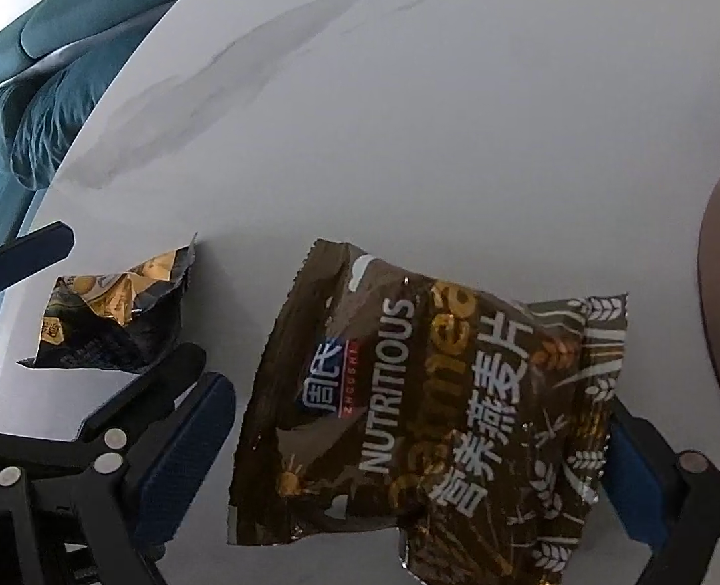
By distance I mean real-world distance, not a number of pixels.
direct distance point [412, 138]–point [175, 11] - 28 centimeters
distance from point [113, 21] to point [426, 319] - 97 centimeters
real distance point [667, 59] to point [520, 279] - 15 centimeters
nearest pick (point [175, 11], point [113, 21]) - point [175, 11]
